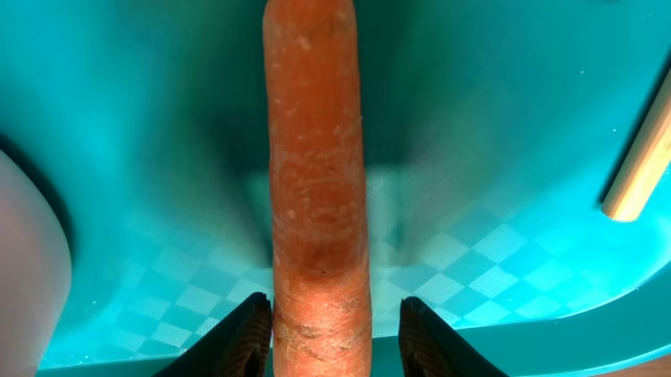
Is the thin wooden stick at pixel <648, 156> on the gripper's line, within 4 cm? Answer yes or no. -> no
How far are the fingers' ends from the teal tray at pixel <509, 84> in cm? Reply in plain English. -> It measures 7.2 cm.
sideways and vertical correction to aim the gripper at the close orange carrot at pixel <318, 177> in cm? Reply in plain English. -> 0.3 cm left and 4.3 cm up should do it.
